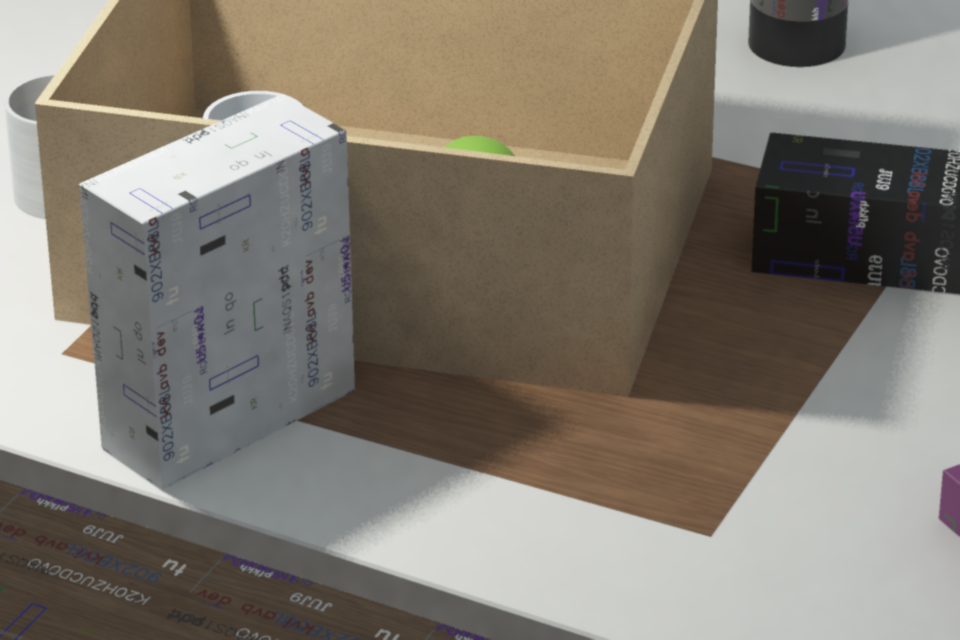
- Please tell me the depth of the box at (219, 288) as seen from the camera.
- 2.09 m
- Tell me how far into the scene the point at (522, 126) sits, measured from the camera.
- 2.46 m
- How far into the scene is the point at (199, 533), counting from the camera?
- 2.12 m
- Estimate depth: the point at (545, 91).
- 2.44 m
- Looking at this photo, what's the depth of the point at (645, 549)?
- 2.07 m
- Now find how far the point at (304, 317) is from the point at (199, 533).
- 0.15 m
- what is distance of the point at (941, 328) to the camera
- 2.28 m
